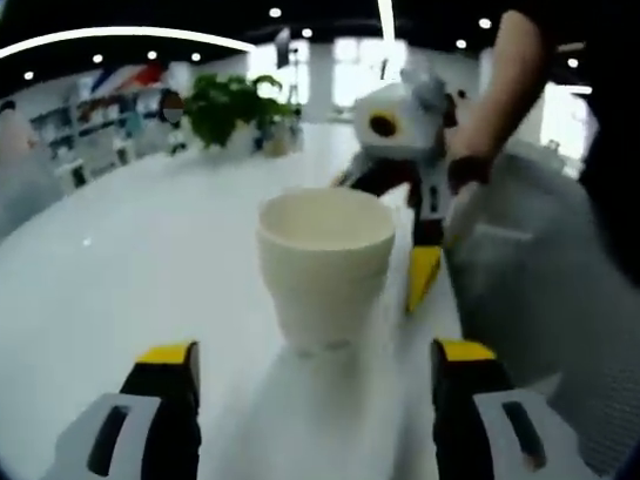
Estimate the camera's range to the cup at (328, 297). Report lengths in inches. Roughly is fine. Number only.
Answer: 4
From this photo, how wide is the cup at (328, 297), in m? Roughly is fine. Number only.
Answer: 0.06
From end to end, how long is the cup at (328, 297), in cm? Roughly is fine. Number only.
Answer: 10
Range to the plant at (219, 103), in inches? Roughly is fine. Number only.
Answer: 24
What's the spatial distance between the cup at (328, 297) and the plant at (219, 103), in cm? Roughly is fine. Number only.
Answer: 68
